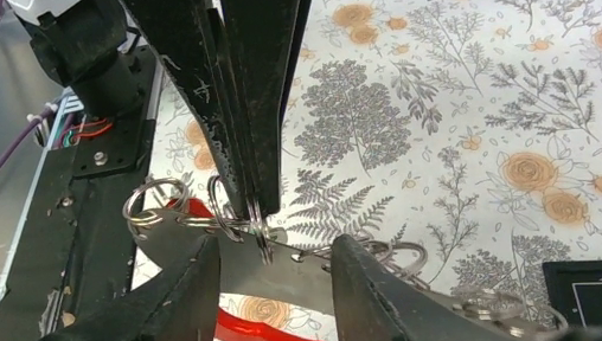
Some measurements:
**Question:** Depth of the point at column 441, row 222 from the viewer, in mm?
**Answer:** 405 mm

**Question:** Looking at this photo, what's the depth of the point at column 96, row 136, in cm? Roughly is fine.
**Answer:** 54 cm

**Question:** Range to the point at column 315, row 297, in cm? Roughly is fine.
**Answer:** 17 cm

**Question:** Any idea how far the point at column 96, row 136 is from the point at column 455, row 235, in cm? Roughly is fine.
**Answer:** 37 cm

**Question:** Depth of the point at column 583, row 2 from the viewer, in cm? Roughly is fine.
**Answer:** 53 cm

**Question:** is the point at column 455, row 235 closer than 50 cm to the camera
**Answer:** yes

